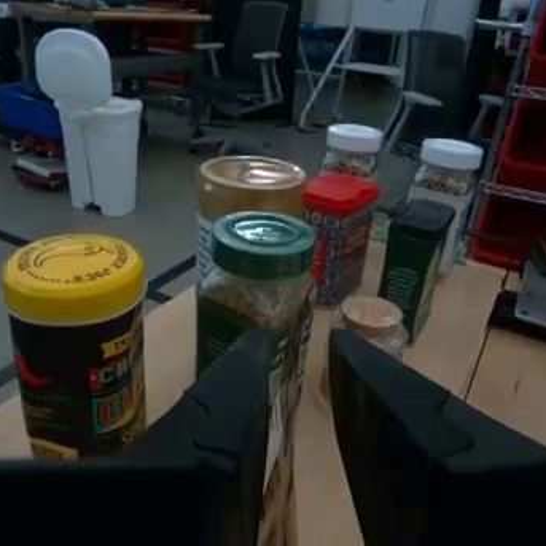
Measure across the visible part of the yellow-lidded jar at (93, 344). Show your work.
Actual size: about 4.4 cm
Opposite edges: (14, 350), (142, 341)
Size in pixels = sqrt((142 - 14)^2 + (350 - 341)^2) = 128 px
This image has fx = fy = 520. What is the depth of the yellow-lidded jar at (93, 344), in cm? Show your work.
Depth = focal length * actual size / size in pixels = 520 * 4.4 / 128 = 17.9 cm
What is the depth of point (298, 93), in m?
4.916
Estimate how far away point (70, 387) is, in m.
0.180
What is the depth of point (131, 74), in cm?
346.2
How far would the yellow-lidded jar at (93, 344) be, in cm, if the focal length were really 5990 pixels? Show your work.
Depth = focal length * actual size / size in pixels = 5990 * 4.4 / 128 = 205.9 cm
